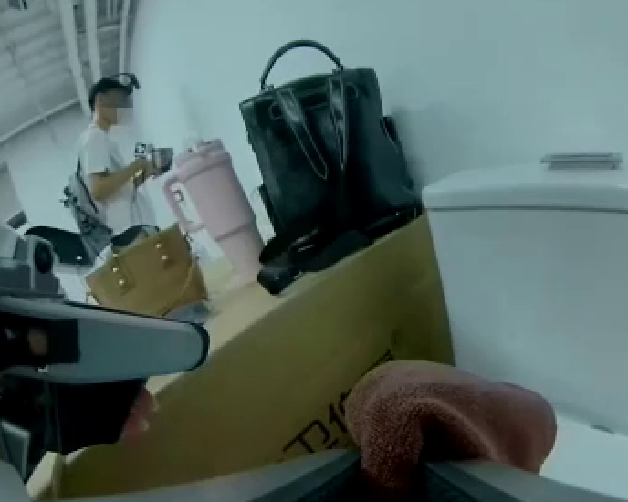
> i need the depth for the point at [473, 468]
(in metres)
0.061 m
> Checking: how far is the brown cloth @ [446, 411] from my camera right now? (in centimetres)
8.2 cm
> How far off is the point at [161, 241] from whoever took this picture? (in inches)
20.4 in
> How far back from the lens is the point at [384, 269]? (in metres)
0.440 m
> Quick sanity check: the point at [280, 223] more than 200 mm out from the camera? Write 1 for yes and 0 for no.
1
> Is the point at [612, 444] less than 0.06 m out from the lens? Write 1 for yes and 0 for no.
0
